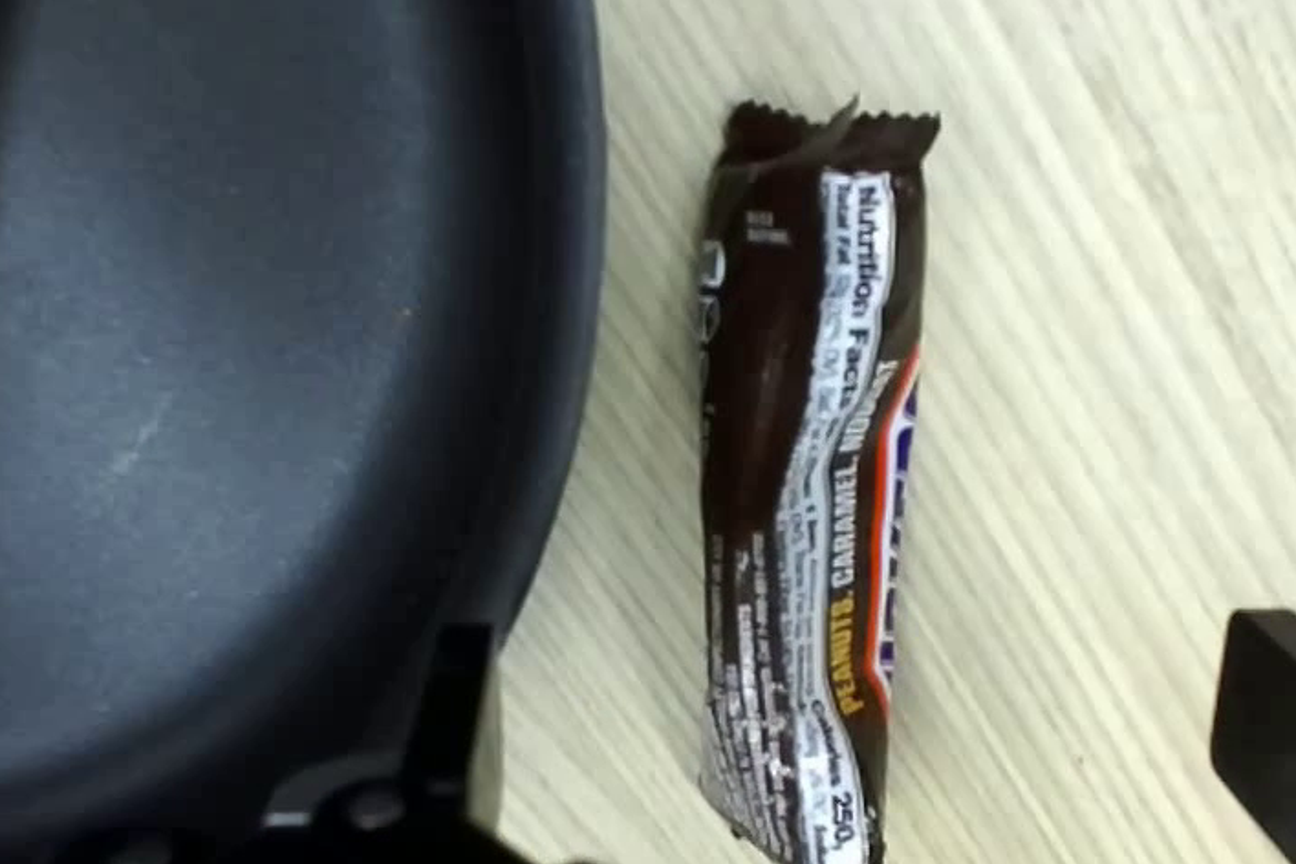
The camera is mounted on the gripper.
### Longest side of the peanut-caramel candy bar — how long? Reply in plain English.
Lengthwise, the peanut-caramel candy bar comes in at around 0.116 metres.

